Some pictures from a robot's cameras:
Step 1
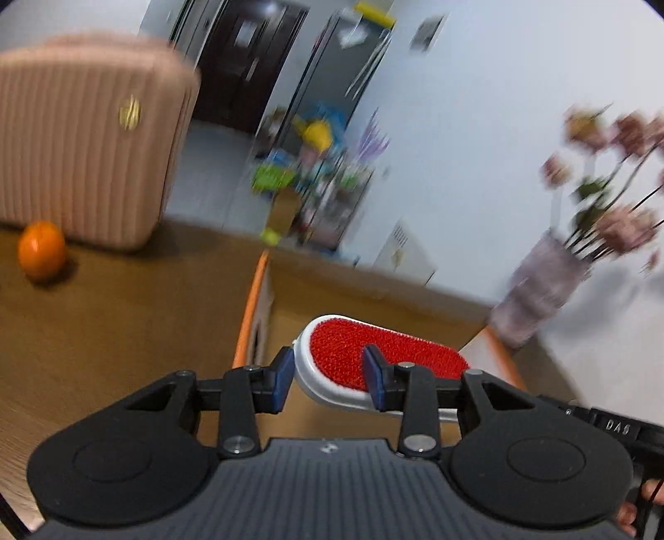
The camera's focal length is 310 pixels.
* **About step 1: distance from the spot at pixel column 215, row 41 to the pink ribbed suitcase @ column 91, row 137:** 447cm
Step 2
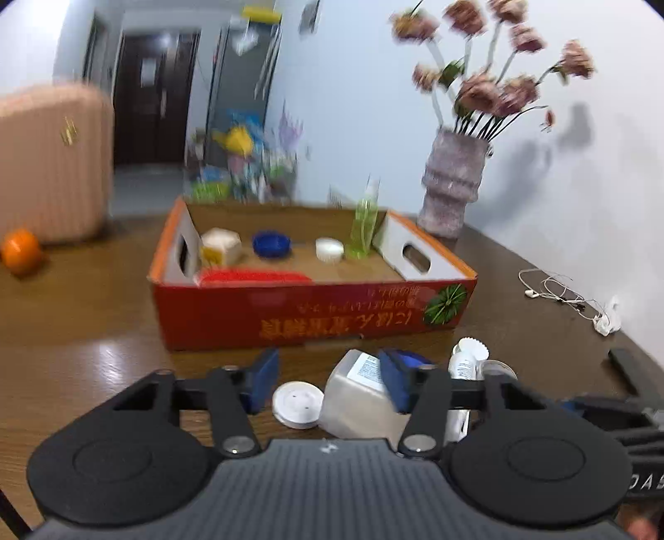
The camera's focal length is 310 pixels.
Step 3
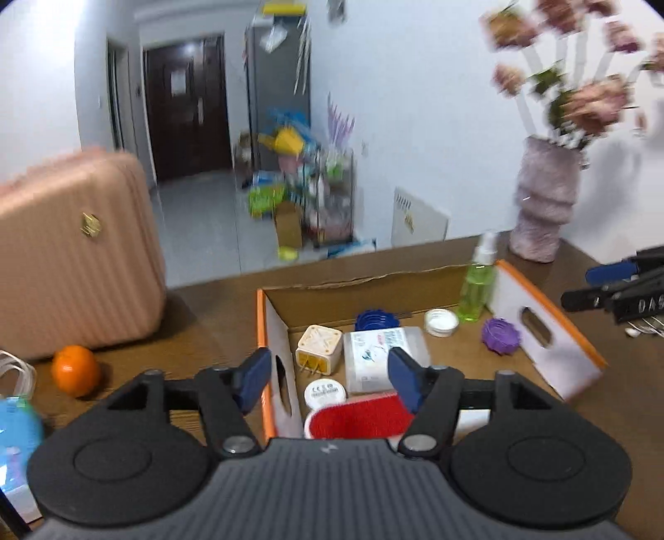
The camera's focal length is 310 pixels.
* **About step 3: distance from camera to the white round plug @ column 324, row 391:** 30cm
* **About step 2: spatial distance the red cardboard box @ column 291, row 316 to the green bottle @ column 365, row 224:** 24cm
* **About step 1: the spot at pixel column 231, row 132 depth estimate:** 400cm
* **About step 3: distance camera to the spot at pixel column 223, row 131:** 391cm
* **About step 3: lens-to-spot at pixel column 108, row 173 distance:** 25cm
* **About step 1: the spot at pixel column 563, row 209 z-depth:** 69cm
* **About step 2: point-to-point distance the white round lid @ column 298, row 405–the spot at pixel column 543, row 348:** 34cm
